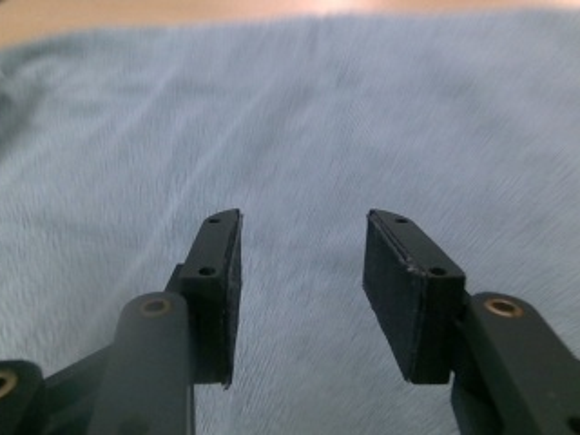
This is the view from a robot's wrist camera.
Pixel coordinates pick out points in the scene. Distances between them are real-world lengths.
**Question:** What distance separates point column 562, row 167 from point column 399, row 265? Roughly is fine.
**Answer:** Estimated: 16 centimeters.

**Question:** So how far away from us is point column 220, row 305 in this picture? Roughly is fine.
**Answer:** Somewhere near 7 centimeters.

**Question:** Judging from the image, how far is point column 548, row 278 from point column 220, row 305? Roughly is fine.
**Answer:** That's roughly 15 centimeters.

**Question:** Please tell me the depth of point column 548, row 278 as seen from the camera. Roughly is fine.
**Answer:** Roughly 16 centimeters.

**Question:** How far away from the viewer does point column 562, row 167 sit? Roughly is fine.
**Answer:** 19 centimeters from the camera.

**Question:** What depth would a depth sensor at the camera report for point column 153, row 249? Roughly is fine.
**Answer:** Point column 153, row 249 sits about 21 centimeters away.

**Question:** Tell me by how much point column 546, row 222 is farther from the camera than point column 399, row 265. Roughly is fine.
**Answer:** The gap is 10 centimeters.

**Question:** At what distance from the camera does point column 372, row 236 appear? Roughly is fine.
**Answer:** Estimated at 10 centimeters.

